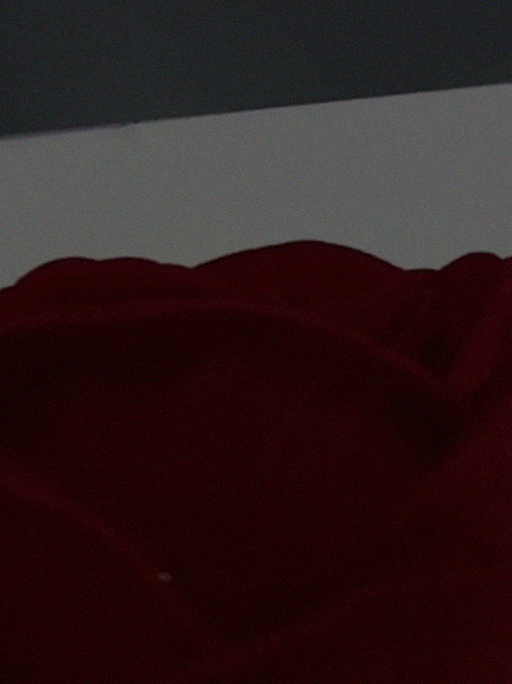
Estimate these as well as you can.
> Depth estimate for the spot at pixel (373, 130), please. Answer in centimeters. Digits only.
50.7
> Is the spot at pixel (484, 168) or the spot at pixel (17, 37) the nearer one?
spot at pixel (484, 168)
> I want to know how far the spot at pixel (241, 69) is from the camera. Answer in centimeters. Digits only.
167.1
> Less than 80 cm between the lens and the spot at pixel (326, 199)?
Yes
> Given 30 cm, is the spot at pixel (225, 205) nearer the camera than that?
No
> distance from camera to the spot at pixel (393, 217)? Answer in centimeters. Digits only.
47.6
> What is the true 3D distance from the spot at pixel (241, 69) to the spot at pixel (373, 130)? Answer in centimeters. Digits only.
123.7
